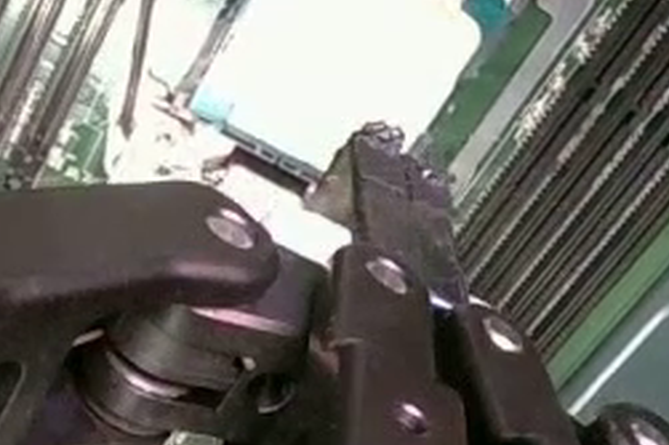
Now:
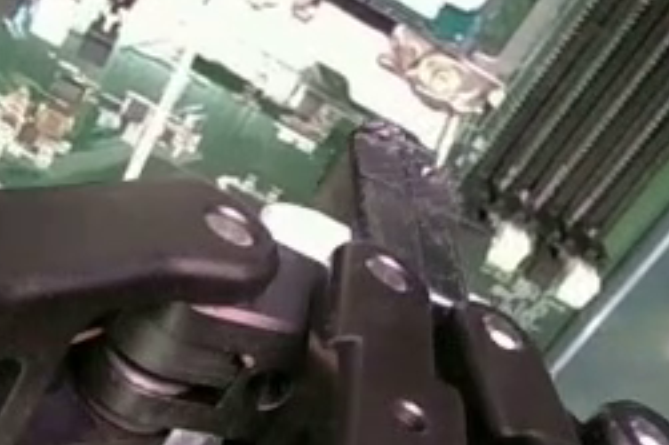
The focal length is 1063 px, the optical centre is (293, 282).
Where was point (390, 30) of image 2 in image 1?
[302, 190]
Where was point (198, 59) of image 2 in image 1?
hidden
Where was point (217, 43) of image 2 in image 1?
hidden
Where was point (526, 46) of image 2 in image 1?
hidden
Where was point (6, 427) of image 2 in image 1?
on the gripper
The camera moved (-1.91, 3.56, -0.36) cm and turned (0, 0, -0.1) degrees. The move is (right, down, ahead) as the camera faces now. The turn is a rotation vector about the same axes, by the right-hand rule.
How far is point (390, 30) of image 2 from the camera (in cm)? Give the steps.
Match in image 1: (302, 190)
Lens distortion: small
Without the rotation = (302, 190) rotated by (0, 0, 0.1) degrees = (302, 190)
Parallax in y = 190 − 30 = 160 px
Pixels from centre = 190 − 282 = -92 px
Depth = (focal length × move down − pixels from centre × move ahead) ÷ parallax = (1063 × 3.56 − (-92) × (-0.36)) ÷ 160 = (3784.28 − 33.12) ÷ 160 = 3751.16 ÷ 160 = 23.4 cm
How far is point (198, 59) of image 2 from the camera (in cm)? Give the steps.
Match in image 1: hidden, so can't triangulate
Depth by eye ≈ 24.3 cm
